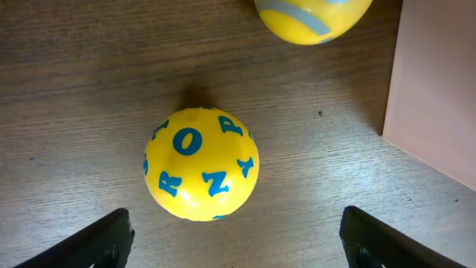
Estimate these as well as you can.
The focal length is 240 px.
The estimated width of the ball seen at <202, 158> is 6.2 cm.
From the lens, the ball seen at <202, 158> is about 11.6 cm away.
